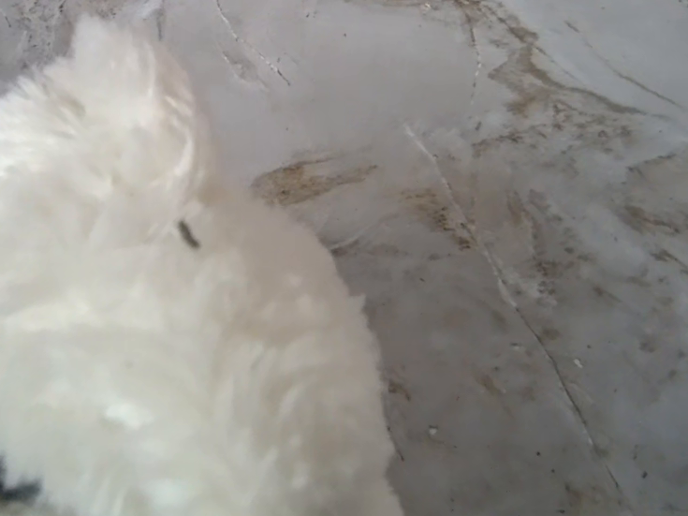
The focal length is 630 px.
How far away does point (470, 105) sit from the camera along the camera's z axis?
0.914 ft

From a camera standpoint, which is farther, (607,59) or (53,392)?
(607,59)

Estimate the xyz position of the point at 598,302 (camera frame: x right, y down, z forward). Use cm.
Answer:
(8.7, 1.2, 23.8)

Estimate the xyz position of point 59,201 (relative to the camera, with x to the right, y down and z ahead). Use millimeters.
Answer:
(-47, -9, 100)

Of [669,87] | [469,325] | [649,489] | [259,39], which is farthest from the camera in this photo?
[259,39]

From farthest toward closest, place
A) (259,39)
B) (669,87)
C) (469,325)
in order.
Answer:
(259,39) > (669,87) > (469,325)

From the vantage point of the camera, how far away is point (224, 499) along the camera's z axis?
0.241ft

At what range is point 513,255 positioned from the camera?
9.83 inches

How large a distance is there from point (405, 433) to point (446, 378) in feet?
0.073

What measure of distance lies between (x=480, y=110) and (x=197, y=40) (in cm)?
15.6

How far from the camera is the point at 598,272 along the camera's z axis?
0.795 ft

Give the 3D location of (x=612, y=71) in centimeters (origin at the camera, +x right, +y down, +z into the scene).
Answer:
(11.2, -7.5, 27.3)

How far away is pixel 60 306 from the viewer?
90 mm

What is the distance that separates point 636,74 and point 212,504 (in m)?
0.258

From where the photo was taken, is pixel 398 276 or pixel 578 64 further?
pixel 578 64

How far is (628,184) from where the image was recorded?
0.830ft

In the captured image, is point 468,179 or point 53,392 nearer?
point 53,392

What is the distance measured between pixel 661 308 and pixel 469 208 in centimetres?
7.1

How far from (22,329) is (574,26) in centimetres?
26.8

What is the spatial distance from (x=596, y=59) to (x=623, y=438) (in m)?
0.144

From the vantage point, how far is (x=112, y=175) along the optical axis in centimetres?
10.0

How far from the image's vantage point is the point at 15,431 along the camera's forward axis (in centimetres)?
8.5

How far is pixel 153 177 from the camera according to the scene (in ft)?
0.324
